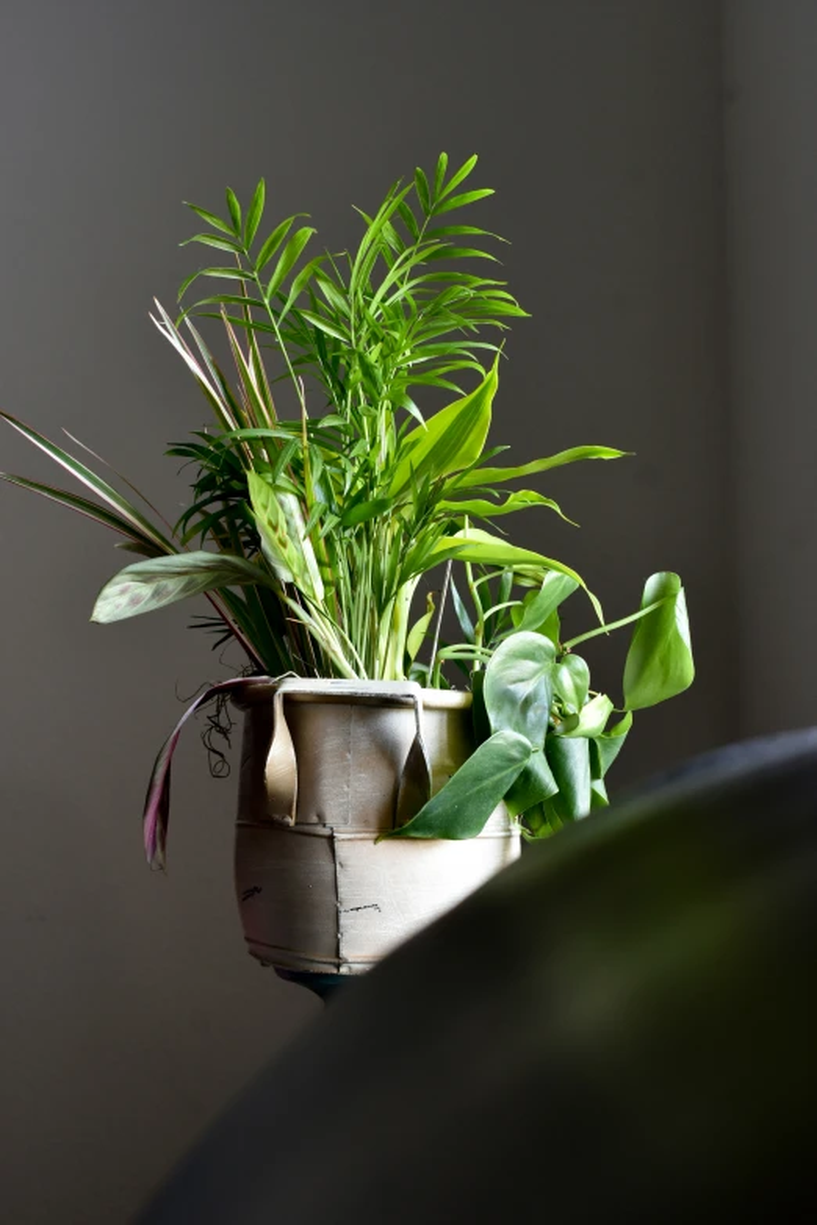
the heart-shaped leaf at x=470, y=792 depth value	112 centimetres
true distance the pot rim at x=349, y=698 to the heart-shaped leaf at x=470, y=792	9 centimetres
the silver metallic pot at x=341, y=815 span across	18 centimetres
